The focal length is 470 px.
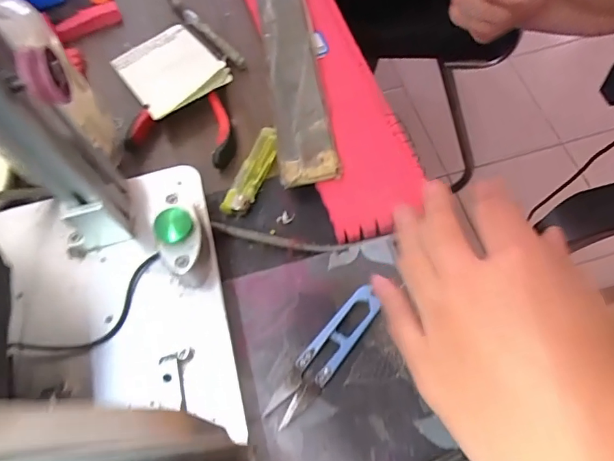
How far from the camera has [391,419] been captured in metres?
0.28

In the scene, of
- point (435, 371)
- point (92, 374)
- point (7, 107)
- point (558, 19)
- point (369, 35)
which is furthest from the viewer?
point (369, 35)

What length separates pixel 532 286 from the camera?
17.1 cm

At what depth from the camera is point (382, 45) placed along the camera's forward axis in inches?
30.72

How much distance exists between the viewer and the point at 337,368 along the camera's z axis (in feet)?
0.95

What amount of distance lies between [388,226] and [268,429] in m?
0.15

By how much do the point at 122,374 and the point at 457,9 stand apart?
0.32 m

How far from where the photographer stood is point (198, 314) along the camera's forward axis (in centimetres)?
29.7

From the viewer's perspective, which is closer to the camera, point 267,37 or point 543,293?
point 543,293

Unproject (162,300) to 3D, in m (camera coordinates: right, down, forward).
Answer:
(-0.092, 0.045, 0.305)

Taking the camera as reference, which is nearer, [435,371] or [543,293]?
[543,293]

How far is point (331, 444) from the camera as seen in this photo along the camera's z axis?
0.27 metres

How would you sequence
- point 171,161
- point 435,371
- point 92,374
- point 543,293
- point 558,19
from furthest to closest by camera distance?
1. point 171,161
2. point 558,19
3. point 92,374
4. point 435,371
5. point 543,293

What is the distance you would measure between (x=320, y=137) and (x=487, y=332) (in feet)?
0.74

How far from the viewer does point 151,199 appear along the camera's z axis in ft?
1.13

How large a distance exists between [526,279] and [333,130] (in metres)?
0.22

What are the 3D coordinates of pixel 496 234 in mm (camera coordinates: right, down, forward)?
(81, 2, 199)

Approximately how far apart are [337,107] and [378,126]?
0.04 m

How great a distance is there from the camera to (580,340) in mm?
159

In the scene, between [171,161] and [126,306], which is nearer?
[126,306]

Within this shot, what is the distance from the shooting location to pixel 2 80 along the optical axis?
0.712 ft

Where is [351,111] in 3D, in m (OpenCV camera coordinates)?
(0.036, -0.093, 0.378)

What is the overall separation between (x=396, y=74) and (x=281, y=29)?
0.92 meters
